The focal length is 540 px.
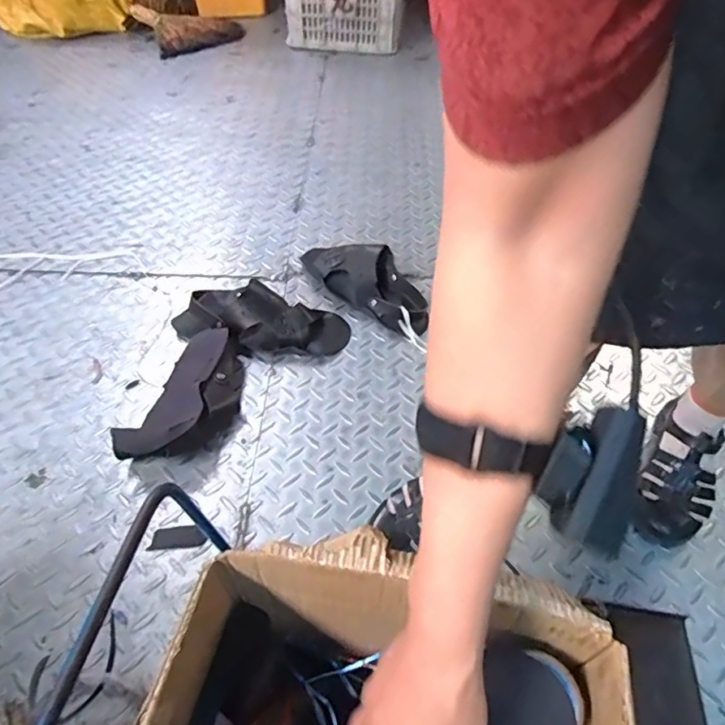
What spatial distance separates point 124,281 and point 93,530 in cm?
47.3

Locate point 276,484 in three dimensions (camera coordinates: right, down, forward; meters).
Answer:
(-0.116, 0.164, 0.724)

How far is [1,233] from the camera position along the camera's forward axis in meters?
1.05

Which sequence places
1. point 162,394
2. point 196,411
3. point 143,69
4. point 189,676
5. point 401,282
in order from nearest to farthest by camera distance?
point 189,676 < point 196,411 < point 162,394 < point 401,282 < point 143,69

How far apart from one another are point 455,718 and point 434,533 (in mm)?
99

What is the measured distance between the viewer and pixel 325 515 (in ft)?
2.28

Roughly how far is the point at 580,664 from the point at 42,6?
2.04 meters

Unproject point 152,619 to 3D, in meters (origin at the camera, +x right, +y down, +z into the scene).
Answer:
(-0.241, 0.295, 0.615)

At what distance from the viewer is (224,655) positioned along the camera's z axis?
1.367 feet

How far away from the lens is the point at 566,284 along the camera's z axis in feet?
0.75

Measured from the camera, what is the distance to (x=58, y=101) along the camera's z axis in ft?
4.58

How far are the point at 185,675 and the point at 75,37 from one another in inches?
74.93

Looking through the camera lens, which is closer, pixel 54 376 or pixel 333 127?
pixel 54 376

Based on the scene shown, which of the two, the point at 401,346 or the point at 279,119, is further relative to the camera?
the point at 279,119

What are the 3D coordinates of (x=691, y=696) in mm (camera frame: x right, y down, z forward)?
(350, 355, 569)

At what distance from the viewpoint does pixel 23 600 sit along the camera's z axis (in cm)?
62.8

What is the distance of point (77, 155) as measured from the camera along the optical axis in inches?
48.86

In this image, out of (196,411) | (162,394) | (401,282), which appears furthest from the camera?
(401,282)

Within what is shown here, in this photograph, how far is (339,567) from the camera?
15.38 inches

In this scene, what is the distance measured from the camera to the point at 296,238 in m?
1.05

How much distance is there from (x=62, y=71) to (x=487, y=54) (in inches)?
69.32

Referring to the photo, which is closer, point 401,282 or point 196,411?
point 196,411

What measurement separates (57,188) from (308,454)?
86.5 cm
